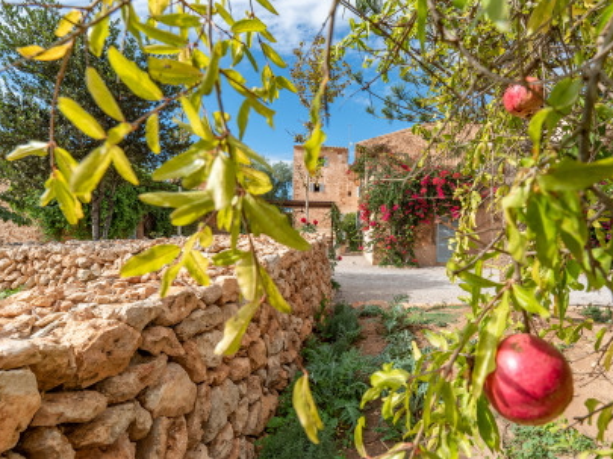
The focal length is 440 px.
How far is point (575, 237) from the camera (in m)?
0.816
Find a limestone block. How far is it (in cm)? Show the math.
Location: (99, 349)
Edges: (67, 384), (133, 329)
Size in the image = sqrt((133 - 67)^2 + (384 - 329)^2) = 86 px
True size ≈ 27.0 cm
Depth = focal length * true size / size in the image = 440 * 27.0 / 86 = 138.1 cm
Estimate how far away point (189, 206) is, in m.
0.826
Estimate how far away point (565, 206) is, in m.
0.814
